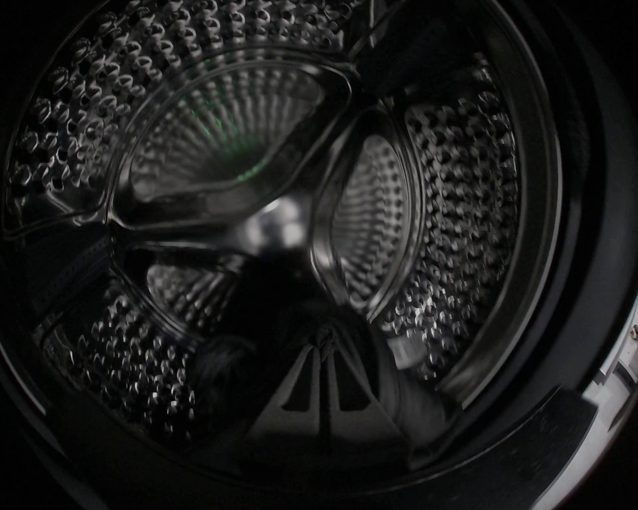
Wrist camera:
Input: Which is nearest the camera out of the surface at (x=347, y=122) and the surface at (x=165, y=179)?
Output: surface at (x=165, y=179)
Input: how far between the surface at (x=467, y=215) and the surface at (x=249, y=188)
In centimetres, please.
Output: 28
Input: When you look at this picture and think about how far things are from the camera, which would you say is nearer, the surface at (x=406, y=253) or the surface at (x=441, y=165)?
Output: surface at (x=441, y=165)
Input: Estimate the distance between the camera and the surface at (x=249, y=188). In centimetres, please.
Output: 18
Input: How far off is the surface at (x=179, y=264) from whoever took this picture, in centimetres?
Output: 18
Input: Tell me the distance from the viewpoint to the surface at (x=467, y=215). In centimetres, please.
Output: 19
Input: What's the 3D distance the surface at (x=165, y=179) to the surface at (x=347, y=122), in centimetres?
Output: 24
